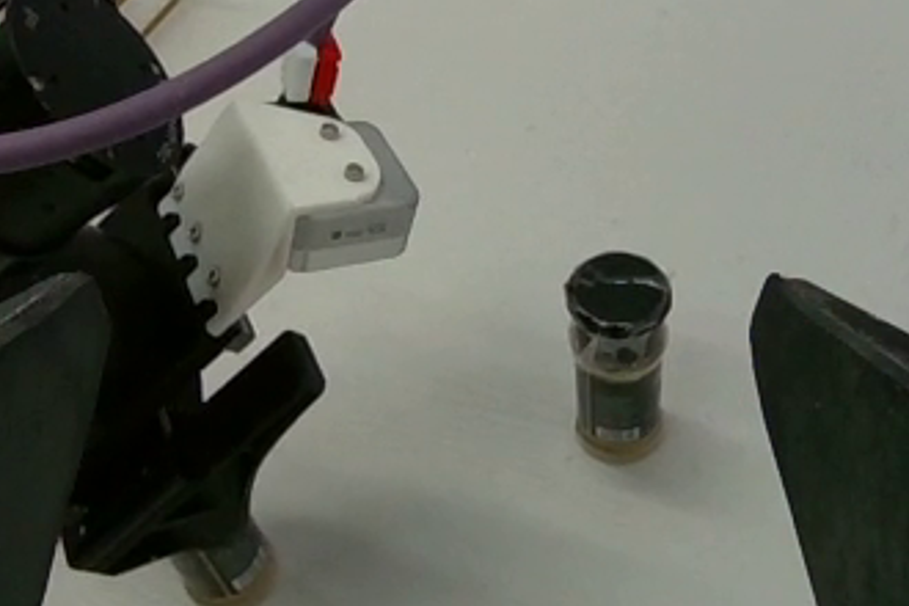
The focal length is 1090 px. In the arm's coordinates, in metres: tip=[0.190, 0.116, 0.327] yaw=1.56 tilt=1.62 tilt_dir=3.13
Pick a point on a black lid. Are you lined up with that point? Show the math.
Black lid: pixel (615, 293)
Going straight down, the gripper lands: below the picture
Gap right in the picture ≈ 0.046 m
Gap up in the picture ≈ 0.163 m
Picture right, in the arm's axes = (cos(yaw), sin(yaw)) = (cos(1.56), sin(1.56)) = (0.011, 1.000)
Picture up, in the arm's axes = (-sin(yaw), cos(yaw)) = (-1.000, 0.011)
Move = gap right * picture right + gap up * picture up = 0.046 * (0.011, 1.000) + 0.163 * (-1.000, 0.011) = (-0.162, 0.048) m
Goal = tip + move = (0.190, 0.116) + (-0.162, 0.048) = (0.028, 0.164) m
Length of the move = sqrt((-0.162)^2 + 0.048^2) = 0.169 m
Lined up (within 0.02 m)? 0.169 >= 0.02, so no
